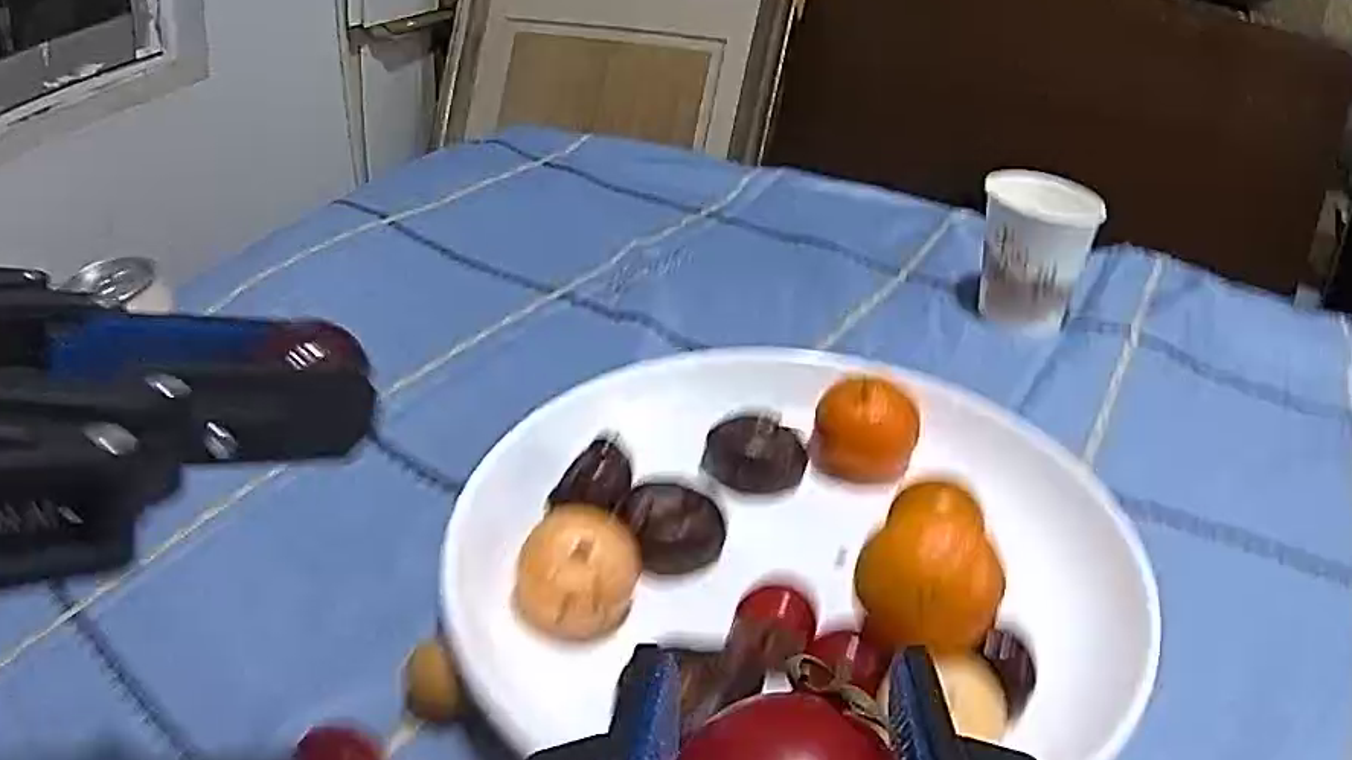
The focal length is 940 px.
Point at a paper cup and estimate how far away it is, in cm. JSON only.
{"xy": [1037, 220], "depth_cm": 50.3}
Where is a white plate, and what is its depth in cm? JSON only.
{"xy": [1079, 577], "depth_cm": 34.7}
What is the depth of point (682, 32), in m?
1.370
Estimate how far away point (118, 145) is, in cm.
109.0
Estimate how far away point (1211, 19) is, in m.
1.110
